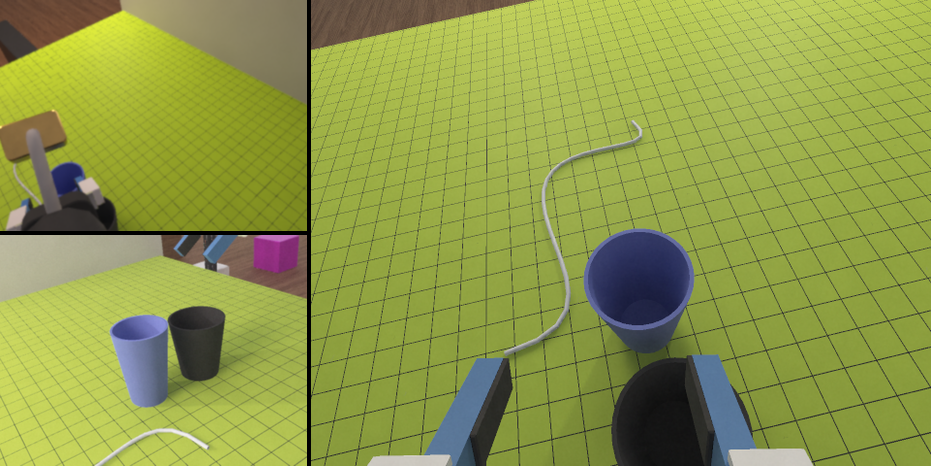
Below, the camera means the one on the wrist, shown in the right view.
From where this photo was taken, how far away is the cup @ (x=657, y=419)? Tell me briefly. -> Roughly 28.8 cm.
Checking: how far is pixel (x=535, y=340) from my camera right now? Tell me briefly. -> Around 33.2 cm.
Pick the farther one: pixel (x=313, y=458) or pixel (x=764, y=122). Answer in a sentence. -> Pixel (x=764, y=122), it's more distant.
